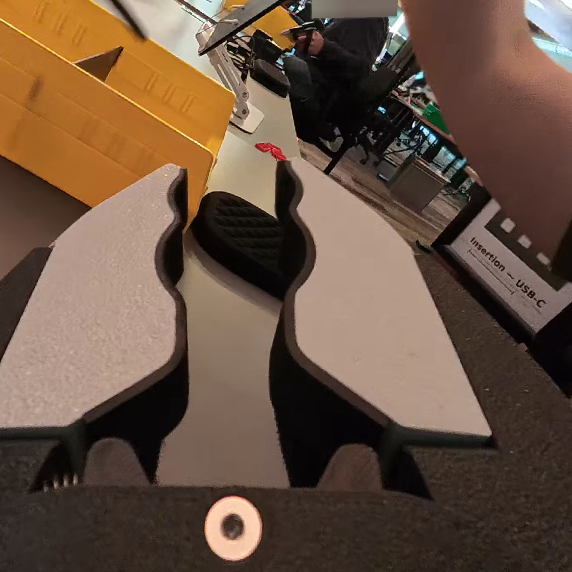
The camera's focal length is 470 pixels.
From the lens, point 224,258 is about 429 mm away.
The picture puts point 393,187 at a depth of 4518 mm.
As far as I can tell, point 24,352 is 71 mm from the camera.
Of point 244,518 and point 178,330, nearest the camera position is point 244,518.
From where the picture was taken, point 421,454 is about 68 mm away.
